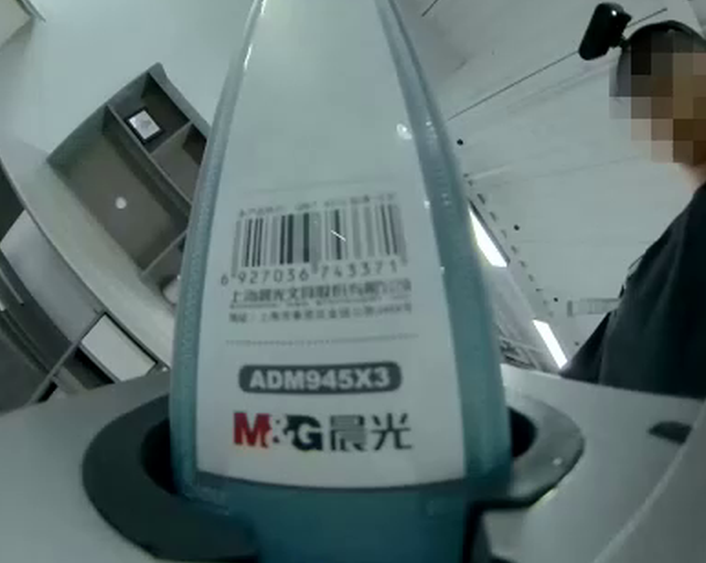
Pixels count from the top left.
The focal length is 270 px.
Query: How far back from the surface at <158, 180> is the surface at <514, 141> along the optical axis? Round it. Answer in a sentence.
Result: Behind the surface at <158, 180>, at a greater camera distance, sits the surface at <514, 141>, by 79 cm.
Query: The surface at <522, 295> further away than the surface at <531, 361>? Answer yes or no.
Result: No.
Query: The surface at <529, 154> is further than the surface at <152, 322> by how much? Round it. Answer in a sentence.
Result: Along the optical axis, the surface at <529, 154> is offset behind the surface at <152, 322> by 92 cm.
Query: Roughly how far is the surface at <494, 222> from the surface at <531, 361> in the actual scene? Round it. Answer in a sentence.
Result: The surface at <494, 222> and the surface at <531, 361> are 342 cm apart.
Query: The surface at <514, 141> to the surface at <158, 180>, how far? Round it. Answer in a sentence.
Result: The real-world distance between the surface at <514, 141> and the surface at <158, 180> is approximately 232 cm.
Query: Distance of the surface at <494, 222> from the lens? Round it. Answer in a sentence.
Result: In this image, the depth of the surface at <494, 222> is roughly 269 cm.
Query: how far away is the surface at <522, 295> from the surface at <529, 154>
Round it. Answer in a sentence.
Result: The 3D distance between the surface at <529, 154> and the surface at <522, 295> comes to 187 cm.
